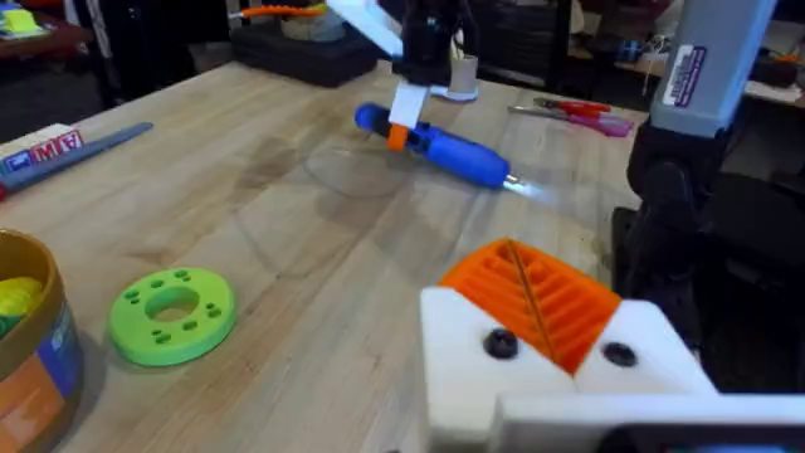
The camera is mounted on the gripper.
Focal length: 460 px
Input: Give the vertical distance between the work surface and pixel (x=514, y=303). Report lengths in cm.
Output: 21.0 cm
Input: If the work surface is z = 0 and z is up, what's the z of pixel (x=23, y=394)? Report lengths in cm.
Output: 6.0 cm
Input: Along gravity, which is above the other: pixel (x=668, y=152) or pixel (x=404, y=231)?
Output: pixel (x=668, y=152)
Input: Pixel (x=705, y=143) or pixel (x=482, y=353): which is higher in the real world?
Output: pixel (x=482, y=353)
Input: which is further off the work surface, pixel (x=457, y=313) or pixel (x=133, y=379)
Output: pixel (x=457, y=313)
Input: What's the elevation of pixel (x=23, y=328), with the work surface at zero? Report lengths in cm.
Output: 9.6 cm
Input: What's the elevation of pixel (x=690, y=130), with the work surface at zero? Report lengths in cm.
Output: 15.0 cm
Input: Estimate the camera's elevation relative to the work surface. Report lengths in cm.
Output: 28.4 cm
